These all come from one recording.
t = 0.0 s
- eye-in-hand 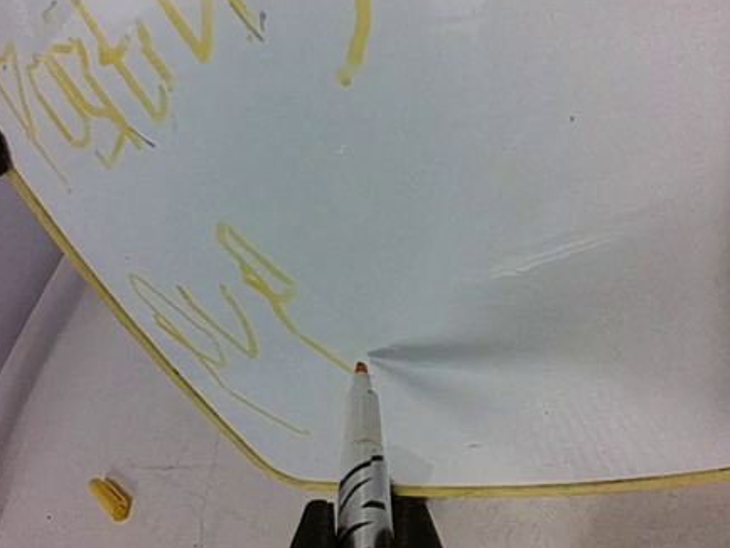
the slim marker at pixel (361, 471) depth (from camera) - 11.1 centimetres
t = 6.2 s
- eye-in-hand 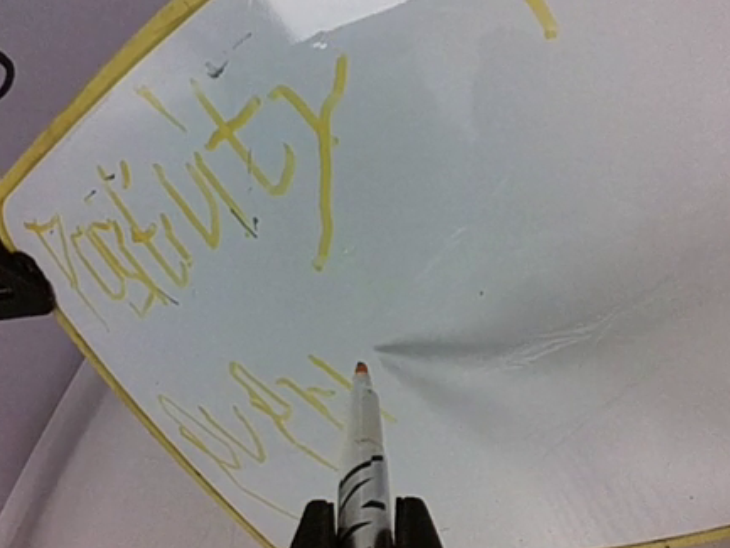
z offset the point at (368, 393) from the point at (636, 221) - 2.6 centimetres
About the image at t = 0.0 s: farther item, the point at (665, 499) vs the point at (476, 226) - the point at (665, 499)
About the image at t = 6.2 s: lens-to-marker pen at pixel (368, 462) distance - 11.4 centimetres
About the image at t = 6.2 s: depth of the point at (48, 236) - 18.2 centimetres
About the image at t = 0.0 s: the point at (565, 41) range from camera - 8.5 centimetres
